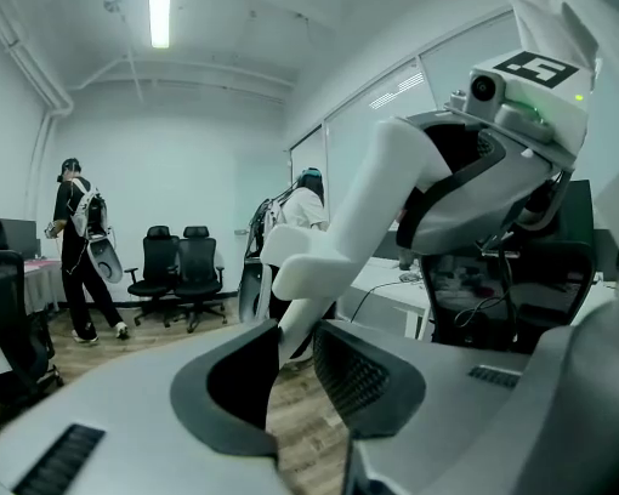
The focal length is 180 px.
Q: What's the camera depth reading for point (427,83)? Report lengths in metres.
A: Around 0.91 meters.
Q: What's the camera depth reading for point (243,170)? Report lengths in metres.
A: Around 2.57 meters.
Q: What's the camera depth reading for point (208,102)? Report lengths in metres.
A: Around 2.16 meters.
